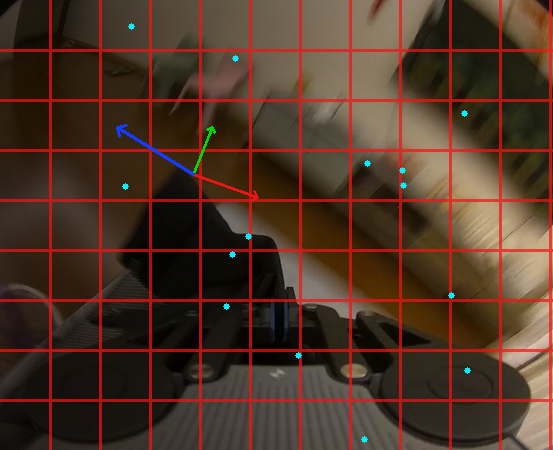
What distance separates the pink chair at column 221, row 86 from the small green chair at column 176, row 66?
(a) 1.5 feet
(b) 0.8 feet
(a) 1.5 feet
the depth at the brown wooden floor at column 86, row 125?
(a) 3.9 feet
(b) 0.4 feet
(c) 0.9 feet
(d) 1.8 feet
(a) 3.9 feet
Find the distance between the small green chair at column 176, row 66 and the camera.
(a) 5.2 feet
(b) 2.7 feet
(a) 5.2 feet
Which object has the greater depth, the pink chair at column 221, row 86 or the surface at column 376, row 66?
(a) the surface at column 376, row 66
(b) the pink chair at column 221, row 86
(b) the pink chair at column 221, row 86
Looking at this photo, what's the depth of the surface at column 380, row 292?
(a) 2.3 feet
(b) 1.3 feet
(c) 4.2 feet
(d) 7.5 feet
(c) 4.2 feet
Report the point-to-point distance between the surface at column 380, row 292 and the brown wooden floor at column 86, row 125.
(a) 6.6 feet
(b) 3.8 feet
(a) 6.6 feet
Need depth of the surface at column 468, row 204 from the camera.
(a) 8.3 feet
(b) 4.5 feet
(b) 4.5 feet
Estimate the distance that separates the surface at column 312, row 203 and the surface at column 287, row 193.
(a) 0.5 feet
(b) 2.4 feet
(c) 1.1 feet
(a) 0.5 feet
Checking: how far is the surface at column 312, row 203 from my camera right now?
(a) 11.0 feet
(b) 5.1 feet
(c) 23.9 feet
(b) 5.1 feet
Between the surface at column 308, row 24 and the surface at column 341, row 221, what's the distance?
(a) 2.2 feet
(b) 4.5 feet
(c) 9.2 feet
(b) 4.5 feet
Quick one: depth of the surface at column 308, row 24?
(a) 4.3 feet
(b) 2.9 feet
(a) 4.3 feet
